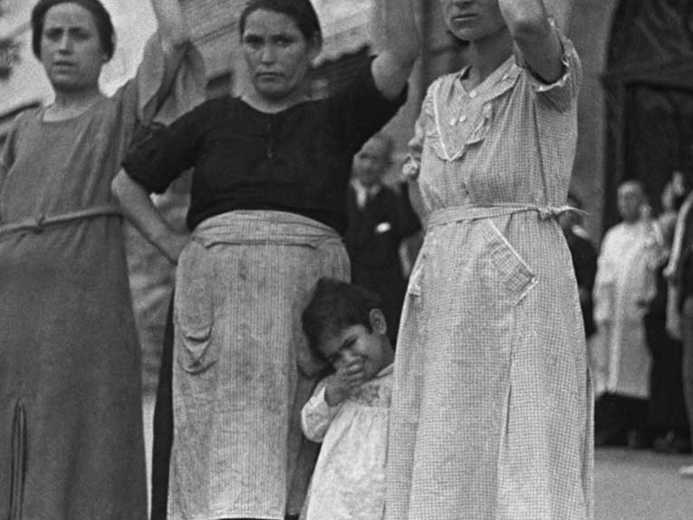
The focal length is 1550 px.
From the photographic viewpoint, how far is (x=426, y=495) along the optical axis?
3514 millimetres

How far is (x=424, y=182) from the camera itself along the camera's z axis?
3.79 metres

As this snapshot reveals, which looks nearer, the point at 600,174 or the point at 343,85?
the point at 343,85

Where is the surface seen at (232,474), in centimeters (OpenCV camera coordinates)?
(-30, 56, 401)

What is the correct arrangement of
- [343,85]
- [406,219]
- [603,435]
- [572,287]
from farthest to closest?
[603,435], [406,219], [343,85], [572,287]

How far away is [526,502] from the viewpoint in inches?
134

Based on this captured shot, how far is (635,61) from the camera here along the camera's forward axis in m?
11.5

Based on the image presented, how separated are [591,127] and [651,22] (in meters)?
0.92

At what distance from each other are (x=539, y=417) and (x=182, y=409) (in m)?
1.10

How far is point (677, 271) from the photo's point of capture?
9256mm

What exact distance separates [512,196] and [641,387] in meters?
7.33

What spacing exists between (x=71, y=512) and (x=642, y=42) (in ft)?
26.3

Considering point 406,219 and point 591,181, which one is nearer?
point 406,219

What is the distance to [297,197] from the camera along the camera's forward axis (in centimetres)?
411

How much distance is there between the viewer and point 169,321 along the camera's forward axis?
4.32 metres

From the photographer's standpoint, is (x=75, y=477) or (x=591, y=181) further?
(x=591, y=181)

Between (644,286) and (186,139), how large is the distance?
22.3 ft

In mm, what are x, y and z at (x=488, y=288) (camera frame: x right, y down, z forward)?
(326, 65, 3550)

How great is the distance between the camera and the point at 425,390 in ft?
11.8

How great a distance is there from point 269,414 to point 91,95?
1.28 m

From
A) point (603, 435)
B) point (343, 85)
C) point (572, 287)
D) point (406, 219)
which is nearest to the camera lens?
point (572, 287)

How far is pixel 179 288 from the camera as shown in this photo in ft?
13.7

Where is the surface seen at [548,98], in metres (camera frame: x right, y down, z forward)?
(0.47, -0.38, 3.59)
